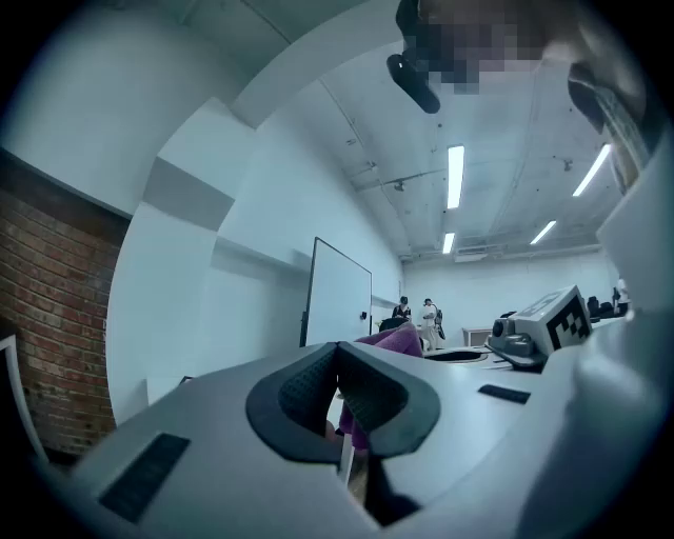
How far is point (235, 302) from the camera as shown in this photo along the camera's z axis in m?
0.917

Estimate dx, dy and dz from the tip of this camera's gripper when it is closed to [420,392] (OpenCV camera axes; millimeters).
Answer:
(21, -10, -67)

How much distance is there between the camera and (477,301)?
11.909 feet

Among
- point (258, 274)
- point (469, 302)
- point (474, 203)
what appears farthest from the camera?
point (469, 302)

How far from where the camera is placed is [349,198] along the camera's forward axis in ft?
7.148

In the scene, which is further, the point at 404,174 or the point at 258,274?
the point at 404,174

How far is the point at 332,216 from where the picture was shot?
5.708 feet

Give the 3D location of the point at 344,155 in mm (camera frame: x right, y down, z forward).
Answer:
(123, -1538, 1918)

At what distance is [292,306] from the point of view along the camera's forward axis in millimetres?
1321

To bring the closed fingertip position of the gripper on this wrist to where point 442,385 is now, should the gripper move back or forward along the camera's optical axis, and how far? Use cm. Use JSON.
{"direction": "back", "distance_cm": 6.7}

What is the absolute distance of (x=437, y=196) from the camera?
8.455ft

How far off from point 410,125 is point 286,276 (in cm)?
220.7

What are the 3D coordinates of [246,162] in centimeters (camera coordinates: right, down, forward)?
(-47.8, -56.3, 69.9)

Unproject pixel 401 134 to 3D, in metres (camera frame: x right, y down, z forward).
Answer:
(0.818, -1.654, 1.548)

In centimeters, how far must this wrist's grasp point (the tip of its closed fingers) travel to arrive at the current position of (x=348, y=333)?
147.3

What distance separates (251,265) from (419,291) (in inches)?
187.69

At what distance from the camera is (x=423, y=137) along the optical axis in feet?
4.989

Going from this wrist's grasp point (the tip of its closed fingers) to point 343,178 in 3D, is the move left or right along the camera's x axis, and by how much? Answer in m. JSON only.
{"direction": "right", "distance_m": 0.106}

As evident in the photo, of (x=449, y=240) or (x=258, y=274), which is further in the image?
(x=449, y=240)

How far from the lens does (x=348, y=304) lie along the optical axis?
1.517 metres

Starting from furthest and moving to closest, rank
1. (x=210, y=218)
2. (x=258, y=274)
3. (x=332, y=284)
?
1. (x=332, y=284)
2. (x=258, y=274)
3. (x=210, y=218)

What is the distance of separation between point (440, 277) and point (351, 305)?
411.1 cm

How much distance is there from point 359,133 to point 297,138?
2.691 ft

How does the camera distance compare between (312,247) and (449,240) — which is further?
(449,240)

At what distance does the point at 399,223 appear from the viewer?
3.311 metres

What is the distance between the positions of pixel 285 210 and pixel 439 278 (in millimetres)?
4834

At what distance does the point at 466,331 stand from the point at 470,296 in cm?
104.1
